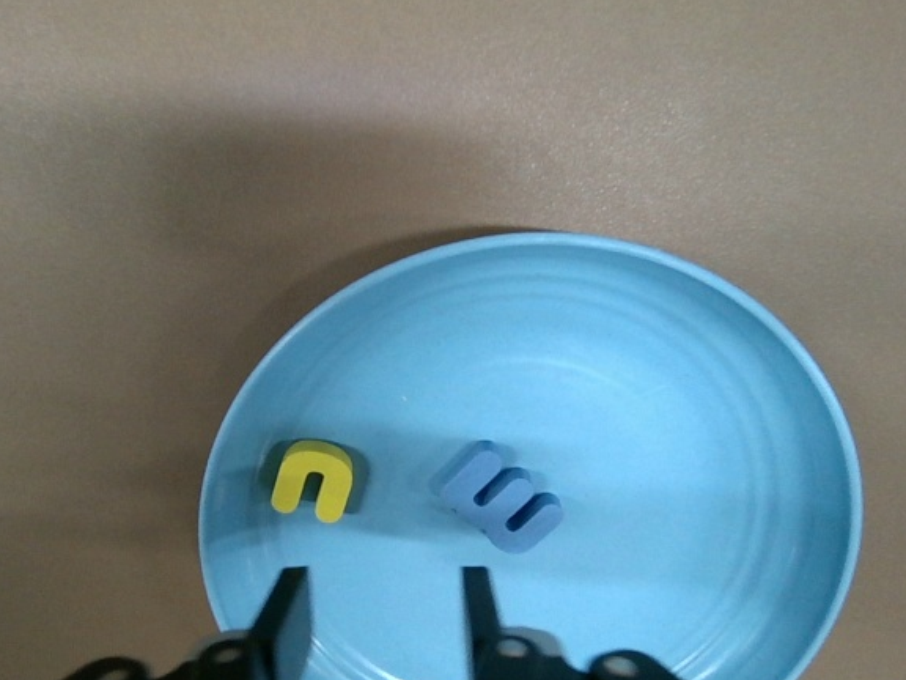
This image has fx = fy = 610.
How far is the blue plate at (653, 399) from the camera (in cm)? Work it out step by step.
True span ≈ 18.8 cm
Edge pixels: (202, 512), (856, 460)
Span in pixels = √((856 - 202)² + (512 - 460)²) = 656 px
Distance = focal length · true span / span in pixels = 610 · 18.8 / 656 = 17.5 cm
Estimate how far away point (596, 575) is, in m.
0.208
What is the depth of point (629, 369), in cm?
18.5
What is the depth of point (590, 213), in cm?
17.6
